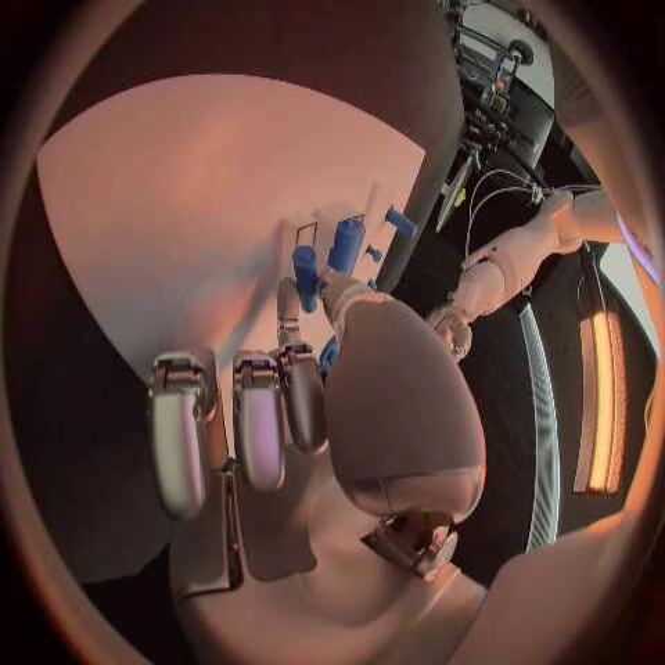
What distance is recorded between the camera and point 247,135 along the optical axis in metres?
0.061

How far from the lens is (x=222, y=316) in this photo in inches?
4.31

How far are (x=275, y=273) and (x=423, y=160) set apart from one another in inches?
11.91

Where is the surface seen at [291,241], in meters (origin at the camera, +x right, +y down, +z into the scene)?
(-0.024, -0.047, 0.115)

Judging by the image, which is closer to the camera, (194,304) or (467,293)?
(194,304)

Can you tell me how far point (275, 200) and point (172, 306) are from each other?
0.074 meters

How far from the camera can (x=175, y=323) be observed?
81mm

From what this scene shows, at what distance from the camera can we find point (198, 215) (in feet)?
0.215

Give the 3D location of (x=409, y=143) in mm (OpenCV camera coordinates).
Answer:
(102, -189, 173)

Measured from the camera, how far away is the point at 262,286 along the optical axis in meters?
0.128

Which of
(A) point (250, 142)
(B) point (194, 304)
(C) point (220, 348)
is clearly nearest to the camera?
(A) point (250, 142)

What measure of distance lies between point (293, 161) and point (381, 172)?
123mm

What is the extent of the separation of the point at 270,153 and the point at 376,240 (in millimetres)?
202

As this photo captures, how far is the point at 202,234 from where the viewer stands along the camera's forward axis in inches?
2.86

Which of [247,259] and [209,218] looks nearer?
[209,218]

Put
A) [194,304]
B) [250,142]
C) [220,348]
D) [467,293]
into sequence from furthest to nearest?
1. [467,293]
2. [220,348]
3. [194,304]
4. [250,142]

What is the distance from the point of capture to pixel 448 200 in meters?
1.201

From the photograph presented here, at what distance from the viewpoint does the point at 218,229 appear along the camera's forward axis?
7.8cm

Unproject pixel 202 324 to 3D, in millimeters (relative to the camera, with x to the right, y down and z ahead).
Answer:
(-77, -3, 99)

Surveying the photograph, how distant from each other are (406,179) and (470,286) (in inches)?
8.55

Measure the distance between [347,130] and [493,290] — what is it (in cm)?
35.8

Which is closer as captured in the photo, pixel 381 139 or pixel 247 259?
pixel 247 259

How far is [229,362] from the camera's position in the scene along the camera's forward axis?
0.138 meters
